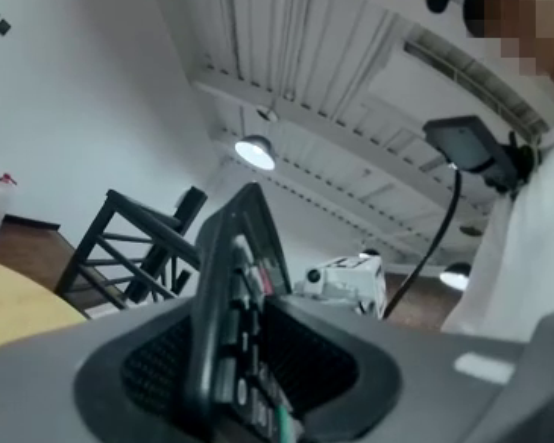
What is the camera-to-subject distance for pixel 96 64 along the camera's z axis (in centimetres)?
119.7

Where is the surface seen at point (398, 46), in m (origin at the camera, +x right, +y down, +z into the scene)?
(0.891, -1.133, 1.244)

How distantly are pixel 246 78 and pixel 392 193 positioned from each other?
108.39 inches

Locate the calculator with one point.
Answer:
(234,293)

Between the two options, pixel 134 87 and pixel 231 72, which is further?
pixel 231 72

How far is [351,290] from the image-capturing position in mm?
254

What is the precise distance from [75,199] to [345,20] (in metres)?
3.024

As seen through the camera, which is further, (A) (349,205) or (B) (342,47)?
(A) (349,205)

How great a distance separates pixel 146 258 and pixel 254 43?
2.330 m

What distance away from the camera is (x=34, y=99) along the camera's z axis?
0.882 m

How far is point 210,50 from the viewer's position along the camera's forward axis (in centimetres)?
222.1

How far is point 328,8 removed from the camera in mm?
1315

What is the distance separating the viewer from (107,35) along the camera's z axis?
111.3cm

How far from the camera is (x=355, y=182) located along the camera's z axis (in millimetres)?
3789

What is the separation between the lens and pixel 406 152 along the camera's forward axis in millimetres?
2510

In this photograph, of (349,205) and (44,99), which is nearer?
(44,99)

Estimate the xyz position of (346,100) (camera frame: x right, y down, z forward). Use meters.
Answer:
(0.781, -1.238, 2.216)

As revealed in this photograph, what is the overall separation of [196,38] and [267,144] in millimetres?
1615
